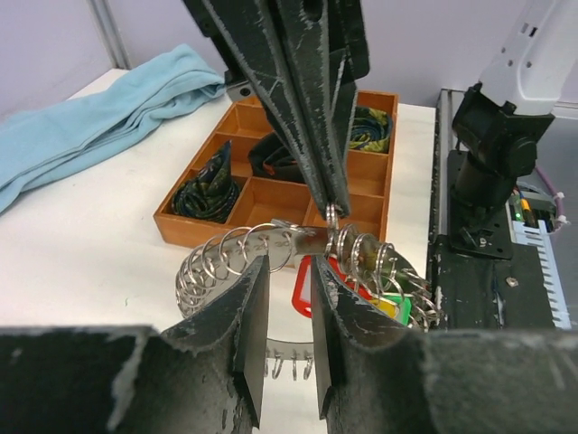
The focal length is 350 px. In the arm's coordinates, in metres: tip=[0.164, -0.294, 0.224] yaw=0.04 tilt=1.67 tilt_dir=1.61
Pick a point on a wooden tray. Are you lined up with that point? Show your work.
Wooden tray: at (265, 199)
Spot straight below the gripper: (304, 414)
Gap right in the image ~ -0.043 m
Gap up in the image ~ 0.248 m
Image right, in the arm's axes = (cos(yaw), sin(yaw)) = (cos(0.04), sin(0.04)) = (0.999, 0.040)
Image up, in the arm's axes = (-sin(yaw), cos(yaw)) = (-0.040, 0.999)
Move = gap right * image right + gap up * image up = -0.043 * (0.999, 0.040) + 0.248 * (-0.040, 0.999) = (-0.053, 0.246) m
Target = tip + move = (0.164, -0.294) + (-0.053, 0.246) = (0.111, -0.048) m
Distance to move = sqrt((-0.053)**2 + 0.246**2) = 0.252 m
Lined up (within 0.02 m)? 0.252 >= 0.02, so no
